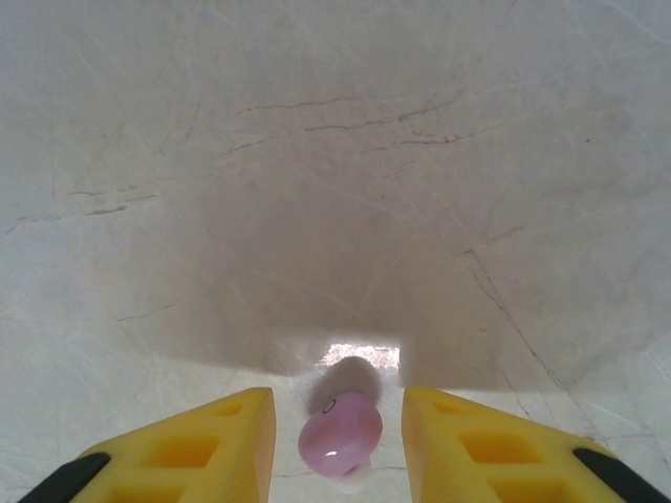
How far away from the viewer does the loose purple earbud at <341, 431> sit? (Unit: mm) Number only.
93
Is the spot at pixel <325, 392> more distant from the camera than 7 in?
No
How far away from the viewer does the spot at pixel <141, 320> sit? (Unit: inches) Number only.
4.0
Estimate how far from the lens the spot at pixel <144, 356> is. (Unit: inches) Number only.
4.1
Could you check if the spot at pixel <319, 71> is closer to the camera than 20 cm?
Yes
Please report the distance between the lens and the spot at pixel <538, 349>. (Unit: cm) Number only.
9.4
